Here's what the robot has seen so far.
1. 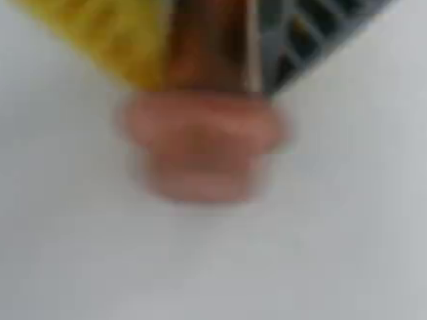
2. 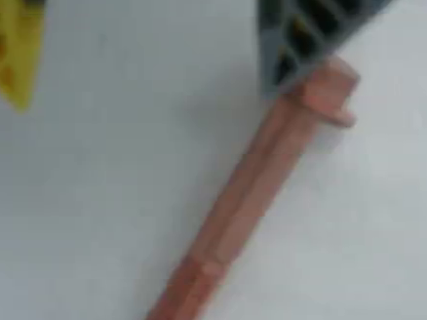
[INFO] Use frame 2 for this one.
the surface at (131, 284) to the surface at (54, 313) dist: 33 millimeters
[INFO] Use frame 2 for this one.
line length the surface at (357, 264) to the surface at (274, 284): 37 millimeters
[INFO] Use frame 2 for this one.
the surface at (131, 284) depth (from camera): 189 millimeters
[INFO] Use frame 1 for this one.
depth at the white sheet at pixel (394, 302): 132 millimeters
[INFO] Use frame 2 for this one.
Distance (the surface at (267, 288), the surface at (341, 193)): 54 millimeters
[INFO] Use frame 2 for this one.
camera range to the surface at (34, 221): 201 millimeters
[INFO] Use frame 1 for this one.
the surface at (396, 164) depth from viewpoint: 128 millimeters
